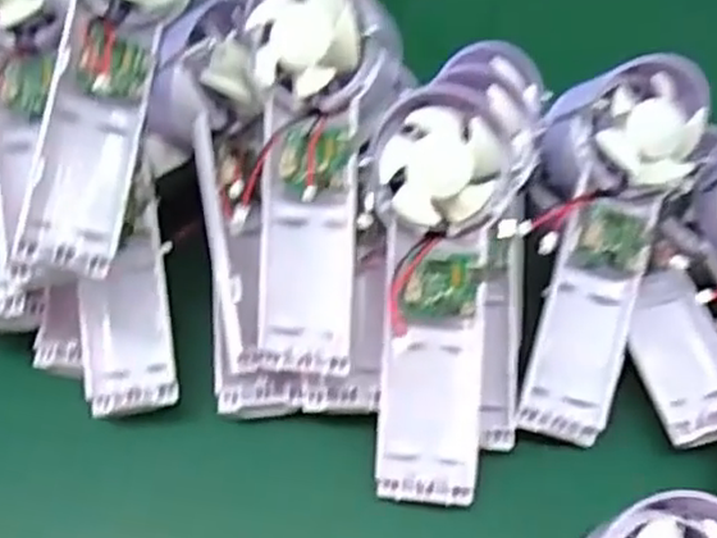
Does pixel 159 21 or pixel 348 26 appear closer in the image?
pixel 348 26

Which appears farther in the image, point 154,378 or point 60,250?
point 154,378

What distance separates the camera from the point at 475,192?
341 millimetres

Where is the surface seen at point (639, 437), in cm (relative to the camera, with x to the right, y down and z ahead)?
(12.8, 7.7, 37.8)

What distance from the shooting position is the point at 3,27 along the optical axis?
1.230ft

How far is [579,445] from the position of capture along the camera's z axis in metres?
0.378

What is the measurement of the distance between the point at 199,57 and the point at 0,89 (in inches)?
3.68

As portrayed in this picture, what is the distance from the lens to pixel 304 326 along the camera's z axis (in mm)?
373

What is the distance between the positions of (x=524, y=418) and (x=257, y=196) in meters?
0.155

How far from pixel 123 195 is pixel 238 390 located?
4.04 inches

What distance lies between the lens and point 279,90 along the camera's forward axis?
0.356m

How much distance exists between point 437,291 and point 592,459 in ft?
0.360

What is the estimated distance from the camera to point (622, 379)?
380 millimetres

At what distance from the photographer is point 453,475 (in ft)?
1.174

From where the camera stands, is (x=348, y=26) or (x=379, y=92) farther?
(x=379, y=92)

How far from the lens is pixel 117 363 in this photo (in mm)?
390

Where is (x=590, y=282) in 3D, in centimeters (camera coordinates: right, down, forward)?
(10.9, 0.6, 38.6)

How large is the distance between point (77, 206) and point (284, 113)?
10.4cm

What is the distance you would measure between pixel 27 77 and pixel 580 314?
0.283 m

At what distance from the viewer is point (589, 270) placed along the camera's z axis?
387mm

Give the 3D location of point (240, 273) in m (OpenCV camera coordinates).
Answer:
(-0.053, 0.002, 0.365)
